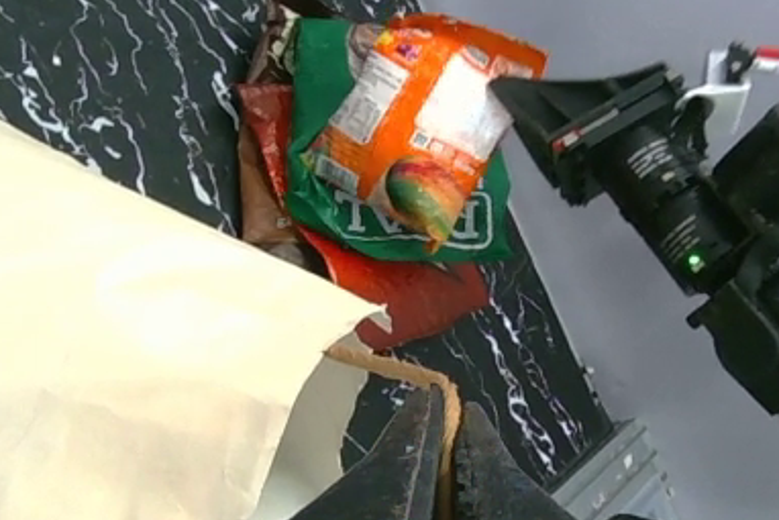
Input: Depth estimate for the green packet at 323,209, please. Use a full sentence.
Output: The distance between the lens and the green packet at 323,209 is 574 mm.
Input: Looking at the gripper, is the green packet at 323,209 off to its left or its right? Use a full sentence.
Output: Compared with the jaws, the green packet at 323,209 is off to the left.
